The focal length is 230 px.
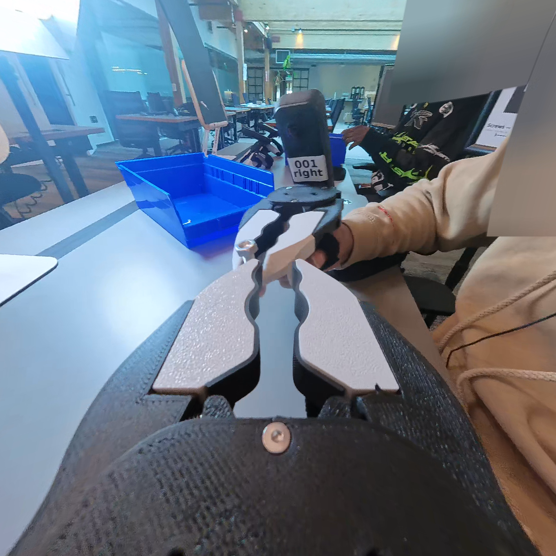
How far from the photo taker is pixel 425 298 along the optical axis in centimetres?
44.5

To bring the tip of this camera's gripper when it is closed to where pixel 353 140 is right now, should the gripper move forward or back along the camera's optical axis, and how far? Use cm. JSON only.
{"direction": "forward", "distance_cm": 83.9}

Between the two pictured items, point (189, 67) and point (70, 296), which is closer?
point (70, 296)

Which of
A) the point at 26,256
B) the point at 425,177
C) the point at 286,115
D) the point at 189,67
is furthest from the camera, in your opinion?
the point at 189,67

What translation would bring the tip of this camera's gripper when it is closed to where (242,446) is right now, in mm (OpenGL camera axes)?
(-7, -44, 96)

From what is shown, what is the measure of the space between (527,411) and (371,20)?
7441 mm

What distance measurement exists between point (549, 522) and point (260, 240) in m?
0.286

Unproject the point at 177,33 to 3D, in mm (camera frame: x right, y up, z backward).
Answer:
(-371, 905, -862)

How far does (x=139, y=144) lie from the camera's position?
10.444 feet

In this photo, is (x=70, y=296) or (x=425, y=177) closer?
(x=70, y=296)

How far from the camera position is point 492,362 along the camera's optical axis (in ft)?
0.692

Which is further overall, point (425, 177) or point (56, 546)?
point (425, 177)

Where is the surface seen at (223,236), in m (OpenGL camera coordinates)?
(-0.108, 0.082, -0.458)

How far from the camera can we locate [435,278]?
160.6cm

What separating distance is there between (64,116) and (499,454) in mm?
5881

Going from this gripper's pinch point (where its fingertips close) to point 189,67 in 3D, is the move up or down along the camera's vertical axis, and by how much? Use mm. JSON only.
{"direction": "up", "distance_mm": 810}

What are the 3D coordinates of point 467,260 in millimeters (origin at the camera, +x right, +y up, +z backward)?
(546, 51, -672)

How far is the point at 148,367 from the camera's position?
6.8cm

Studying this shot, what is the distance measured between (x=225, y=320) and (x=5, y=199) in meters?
2.361

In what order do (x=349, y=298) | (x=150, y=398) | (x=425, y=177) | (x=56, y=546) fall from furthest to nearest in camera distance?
(x=425, y=177) → (x=349, y=298) → (x=150, y=398) → (x=56, y=546)

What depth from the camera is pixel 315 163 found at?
0.237m

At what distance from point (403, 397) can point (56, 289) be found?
43.3cm

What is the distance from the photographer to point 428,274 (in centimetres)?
164.3

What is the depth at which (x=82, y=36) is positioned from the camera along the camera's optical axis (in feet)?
12.947

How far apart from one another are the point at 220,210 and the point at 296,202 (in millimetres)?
391

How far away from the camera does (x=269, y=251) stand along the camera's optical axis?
17.0 cm

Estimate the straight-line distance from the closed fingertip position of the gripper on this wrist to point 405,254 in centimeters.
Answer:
33.9
